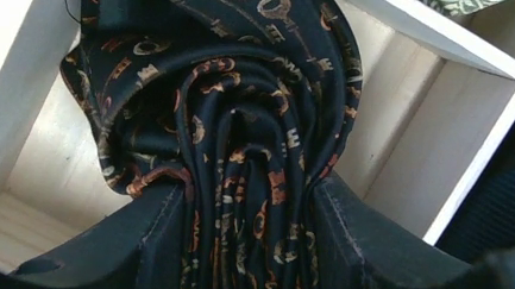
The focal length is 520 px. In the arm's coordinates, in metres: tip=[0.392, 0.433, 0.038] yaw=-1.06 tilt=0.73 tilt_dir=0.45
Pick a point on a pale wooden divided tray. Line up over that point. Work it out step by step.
Pale wooden divided tray: at (16, 192)
Spot straight below the gripper: (249, 170)
Offset right in the picture ~ -0.073 m
Offset up in the picture ~ -0.010 m
Picture right, in the arm's axes = (cos(yaw), sin(yaw)) = (cos(-1.06), sin(-1.06)) = (0.489, -0.872)
Picture up, in the arm's axes = (-sin(yaw), cos(yaw)) = (0.872, 0.489)
Move = offset right * picture right + offset up * picture up = -0.073 * (0.489, -0.872) + (-0.010) * (0.872, 0.489) = (-0.044, 0.059) m
New position = tip + move = (0.392, 0.433) + (-0.044, 0.059) = (0.348, 0.492) m
Distance to move = sqrt((-0.044)**2 + 0.059**2) = 0.074 m
Already lined up (within 0.02 m)? 0.074 >= 0.02, so no
